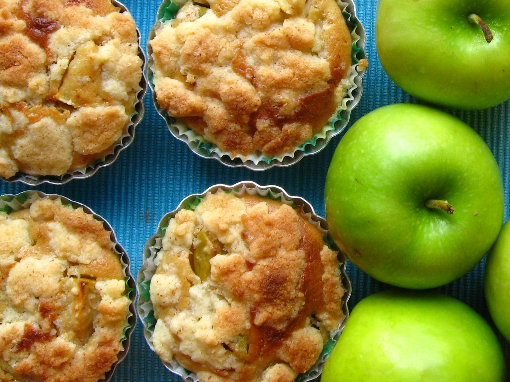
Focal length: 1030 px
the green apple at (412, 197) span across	2.7 in
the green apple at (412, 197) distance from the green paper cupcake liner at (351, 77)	2.5 in
